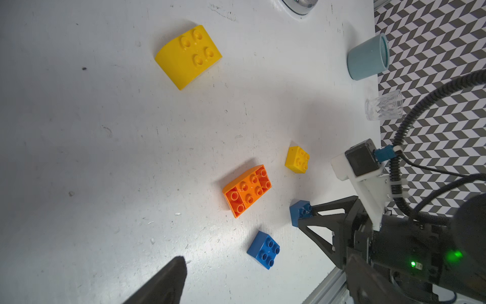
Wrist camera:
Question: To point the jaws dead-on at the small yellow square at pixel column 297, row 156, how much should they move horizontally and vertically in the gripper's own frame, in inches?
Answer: Right: 2.6 in, down: 1.1 in.

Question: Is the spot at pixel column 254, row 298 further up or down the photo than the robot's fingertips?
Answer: Down.

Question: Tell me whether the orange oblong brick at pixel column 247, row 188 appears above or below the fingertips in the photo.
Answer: Above.

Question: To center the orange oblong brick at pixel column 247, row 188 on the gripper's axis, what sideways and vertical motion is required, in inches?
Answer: Left: 0.4 in, down: 1.3 in.

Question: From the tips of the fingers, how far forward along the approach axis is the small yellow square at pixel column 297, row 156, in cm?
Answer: 18.1 cm.

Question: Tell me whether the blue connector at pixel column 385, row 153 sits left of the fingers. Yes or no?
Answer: No.

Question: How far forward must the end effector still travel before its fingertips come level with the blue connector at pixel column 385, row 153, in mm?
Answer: 103 mm.

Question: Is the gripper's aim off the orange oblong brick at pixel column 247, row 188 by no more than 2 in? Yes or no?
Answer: Yes.

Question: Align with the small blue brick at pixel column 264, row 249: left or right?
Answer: Right.

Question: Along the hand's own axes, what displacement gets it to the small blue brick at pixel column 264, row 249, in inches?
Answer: Right: 0.4 in, down: 4.3 in, forward: 3.5 in.

